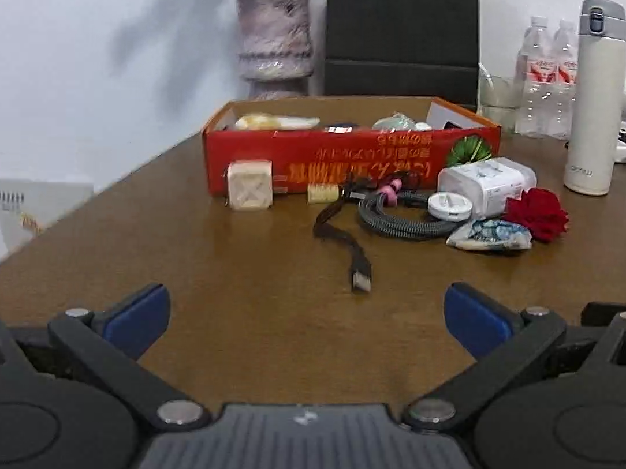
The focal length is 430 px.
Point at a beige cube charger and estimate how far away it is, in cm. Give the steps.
Pixel: (249, 180)
Edges: (249, 160), (250, 208)
Size in the image = √((250 − 249)² + (208 − 160)²) = 48 px
Actual size ≈ 4.7 cm
Depth = focal length × actual size / size in the image = 430 × 4.7 / 48 = 42.1 cm
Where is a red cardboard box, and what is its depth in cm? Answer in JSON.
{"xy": [304, 157], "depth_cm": 43.7}
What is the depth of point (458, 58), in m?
0.63
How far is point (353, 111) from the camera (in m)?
0.65
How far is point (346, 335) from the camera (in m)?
0.24
